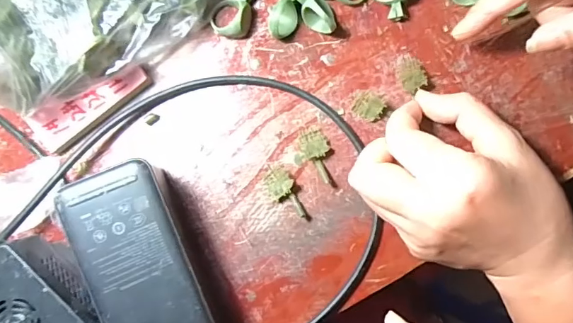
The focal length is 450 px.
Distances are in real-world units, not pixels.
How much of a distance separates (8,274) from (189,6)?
179 mm

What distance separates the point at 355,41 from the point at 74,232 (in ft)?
0.666

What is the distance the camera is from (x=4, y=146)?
28.8cm

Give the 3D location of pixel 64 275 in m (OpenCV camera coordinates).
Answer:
(-0.127, 0.065, 0.257)

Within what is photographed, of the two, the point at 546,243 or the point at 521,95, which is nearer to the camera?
the point at 546,243

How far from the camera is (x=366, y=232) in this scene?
0.949 ft

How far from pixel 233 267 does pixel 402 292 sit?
67.9 centimetres

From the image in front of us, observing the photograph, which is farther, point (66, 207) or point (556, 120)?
point (556, 120)

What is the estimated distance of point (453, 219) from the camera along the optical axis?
23.3 centimetres

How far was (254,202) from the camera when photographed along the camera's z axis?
29.1 cm

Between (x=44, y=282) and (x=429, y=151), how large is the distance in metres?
0.217

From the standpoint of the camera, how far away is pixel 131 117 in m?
0.291

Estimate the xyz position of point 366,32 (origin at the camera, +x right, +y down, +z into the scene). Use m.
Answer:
(0.053, -0.085, 0.296)

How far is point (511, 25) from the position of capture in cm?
29.3

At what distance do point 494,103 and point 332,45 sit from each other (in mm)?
112

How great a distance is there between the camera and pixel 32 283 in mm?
237

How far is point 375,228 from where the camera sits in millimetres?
287

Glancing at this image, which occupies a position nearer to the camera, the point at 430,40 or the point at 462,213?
the point at 462,213

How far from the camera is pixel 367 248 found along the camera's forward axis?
0.942ft

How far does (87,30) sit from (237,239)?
0.149 metres

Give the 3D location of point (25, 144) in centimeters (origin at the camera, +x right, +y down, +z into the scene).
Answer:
(-16.7, -1.1, 28.8)
